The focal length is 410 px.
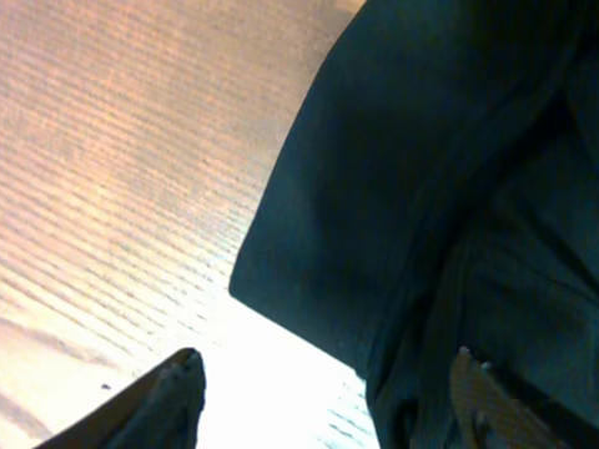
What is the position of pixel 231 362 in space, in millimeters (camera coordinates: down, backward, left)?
(63, -187, 31)

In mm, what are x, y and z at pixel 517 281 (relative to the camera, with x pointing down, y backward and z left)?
(22, -151, -85)

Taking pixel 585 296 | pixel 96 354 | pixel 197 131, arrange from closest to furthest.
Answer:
pixel 585 296, pixel 197 131, pixel 96 354

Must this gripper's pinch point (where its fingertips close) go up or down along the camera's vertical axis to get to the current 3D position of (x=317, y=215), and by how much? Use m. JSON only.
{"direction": "up", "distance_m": 0.038}

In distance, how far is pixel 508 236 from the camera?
149 mm

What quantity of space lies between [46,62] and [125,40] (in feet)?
0.128

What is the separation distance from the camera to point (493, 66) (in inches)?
5.61

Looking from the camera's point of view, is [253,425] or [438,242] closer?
[438,242]

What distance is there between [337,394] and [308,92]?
5.13 inches

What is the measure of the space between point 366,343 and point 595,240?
0.313 feet

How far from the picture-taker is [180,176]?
181 mm

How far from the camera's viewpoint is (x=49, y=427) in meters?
0.211

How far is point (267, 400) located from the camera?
18.6cm

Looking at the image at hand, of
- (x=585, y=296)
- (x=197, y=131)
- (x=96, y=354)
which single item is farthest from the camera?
(x=96, y=354)

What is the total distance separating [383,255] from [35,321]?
17.1 centimetres

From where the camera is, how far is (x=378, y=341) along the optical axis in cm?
16.0

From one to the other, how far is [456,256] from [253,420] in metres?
0.118

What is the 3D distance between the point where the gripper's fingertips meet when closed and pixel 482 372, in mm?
35

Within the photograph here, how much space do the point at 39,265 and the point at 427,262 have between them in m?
0.179

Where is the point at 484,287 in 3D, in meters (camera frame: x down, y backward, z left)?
(0.025, -0.154, -0.073)

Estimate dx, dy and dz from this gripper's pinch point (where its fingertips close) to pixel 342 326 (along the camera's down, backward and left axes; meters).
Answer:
(0.007, -0.066, -0.011)

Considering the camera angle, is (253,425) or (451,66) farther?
(253,425)

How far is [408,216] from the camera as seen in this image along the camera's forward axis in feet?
0.500

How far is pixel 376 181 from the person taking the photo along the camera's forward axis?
157 millimetres

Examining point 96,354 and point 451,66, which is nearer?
point 451,66

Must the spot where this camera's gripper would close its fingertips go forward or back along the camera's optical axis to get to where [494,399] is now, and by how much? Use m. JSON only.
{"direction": "back", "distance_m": 0.023}

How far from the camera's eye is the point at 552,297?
5.85 inches
